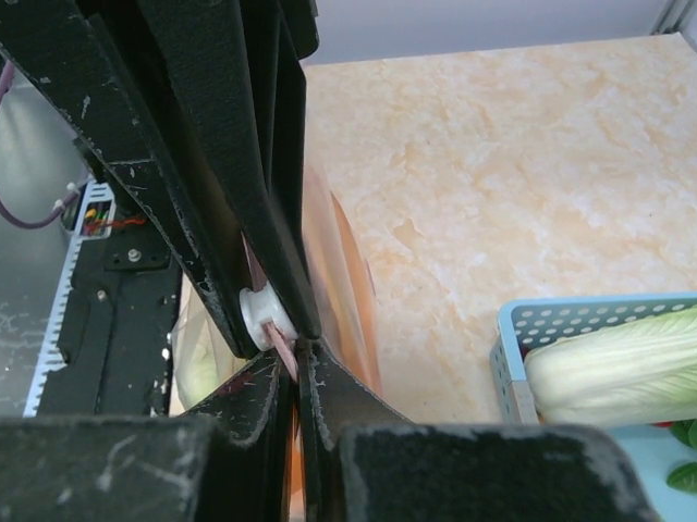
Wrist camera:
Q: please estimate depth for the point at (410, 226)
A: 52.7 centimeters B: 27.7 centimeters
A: A: 52.7 centimeters
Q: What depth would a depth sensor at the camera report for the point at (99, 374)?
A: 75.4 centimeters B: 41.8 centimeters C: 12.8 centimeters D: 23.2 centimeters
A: B: 41.8 centimeters
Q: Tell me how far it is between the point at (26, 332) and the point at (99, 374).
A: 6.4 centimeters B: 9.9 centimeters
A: B: 9.9 centimeters
